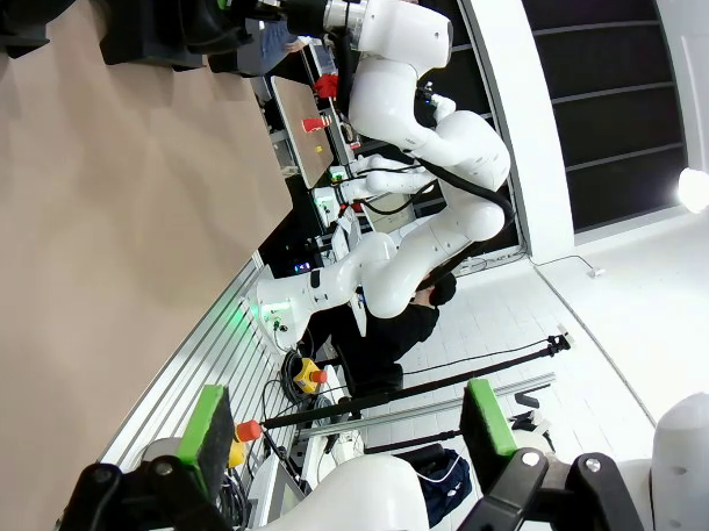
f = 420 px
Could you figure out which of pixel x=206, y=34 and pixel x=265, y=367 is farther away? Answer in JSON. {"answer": "pixel x=265, y=367"}
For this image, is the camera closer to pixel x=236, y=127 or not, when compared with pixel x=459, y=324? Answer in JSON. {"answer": true}
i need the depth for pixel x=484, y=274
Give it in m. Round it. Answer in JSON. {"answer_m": 4.03}
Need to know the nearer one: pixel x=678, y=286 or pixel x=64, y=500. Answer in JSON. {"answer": "pixel x=64, y=500"}
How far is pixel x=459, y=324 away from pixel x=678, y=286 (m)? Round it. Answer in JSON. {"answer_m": 1.93}
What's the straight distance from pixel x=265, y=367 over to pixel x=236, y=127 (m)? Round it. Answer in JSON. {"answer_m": 0.60}
